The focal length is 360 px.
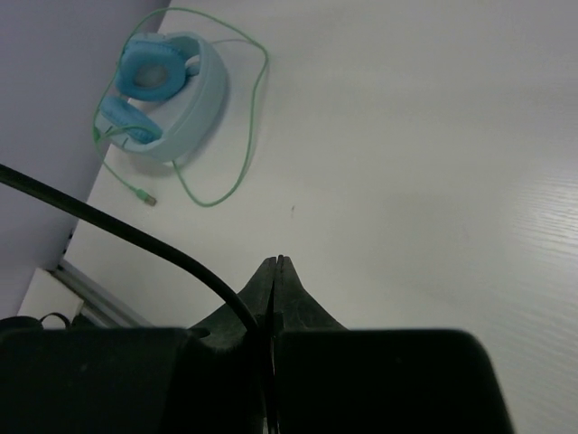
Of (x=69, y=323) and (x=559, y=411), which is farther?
(x=69, y=323)

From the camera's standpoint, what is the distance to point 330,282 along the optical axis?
32.9 cm

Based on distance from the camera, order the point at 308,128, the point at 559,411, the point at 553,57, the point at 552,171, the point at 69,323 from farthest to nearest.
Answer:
the point at 69,323 → the point at 308,128 → the point at 553,57 → the point at 552,171 → the point at 559,411

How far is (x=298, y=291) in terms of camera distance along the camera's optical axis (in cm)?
10.4

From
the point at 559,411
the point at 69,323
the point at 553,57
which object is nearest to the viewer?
the point at 559,411

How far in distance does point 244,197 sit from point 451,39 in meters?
0.264

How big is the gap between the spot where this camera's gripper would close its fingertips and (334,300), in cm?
18.7

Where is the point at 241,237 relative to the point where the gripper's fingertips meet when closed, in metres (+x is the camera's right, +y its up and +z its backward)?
(-0.050, -0.001, -0.255)

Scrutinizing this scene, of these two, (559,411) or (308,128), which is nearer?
(559,411)

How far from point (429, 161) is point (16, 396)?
0.321m

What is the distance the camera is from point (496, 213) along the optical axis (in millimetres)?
270

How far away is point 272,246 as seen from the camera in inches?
14.84

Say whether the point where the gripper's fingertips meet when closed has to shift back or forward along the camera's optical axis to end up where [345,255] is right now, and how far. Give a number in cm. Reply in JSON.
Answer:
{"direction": "forward", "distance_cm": 18.0}

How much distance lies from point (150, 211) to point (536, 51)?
0.477 meters

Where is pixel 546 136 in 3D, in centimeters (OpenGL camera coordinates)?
(19.3, 6.3, -26.6)

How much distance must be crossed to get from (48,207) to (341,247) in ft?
1.865

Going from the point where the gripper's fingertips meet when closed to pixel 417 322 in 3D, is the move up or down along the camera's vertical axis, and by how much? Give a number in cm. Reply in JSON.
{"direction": "down", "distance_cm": 6.1}

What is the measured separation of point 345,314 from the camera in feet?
1.028

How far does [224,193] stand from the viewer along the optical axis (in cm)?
43.9

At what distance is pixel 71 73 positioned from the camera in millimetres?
615

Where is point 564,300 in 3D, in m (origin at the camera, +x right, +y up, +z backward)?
(0.181, -0.054, -0.234)

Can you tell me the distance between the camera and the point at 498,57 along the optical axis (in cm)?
30.1

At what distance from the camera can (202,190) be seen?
18.15 inches

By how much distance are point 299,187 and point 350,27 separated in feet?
0.634

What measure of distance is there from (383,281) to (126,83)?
0.466 meters

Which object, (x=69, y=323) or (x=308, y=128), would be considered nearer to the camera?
(x=308, y=128)

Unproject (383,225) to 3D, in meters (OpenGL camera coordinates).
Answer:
(0.082, -0.005, -0.316)
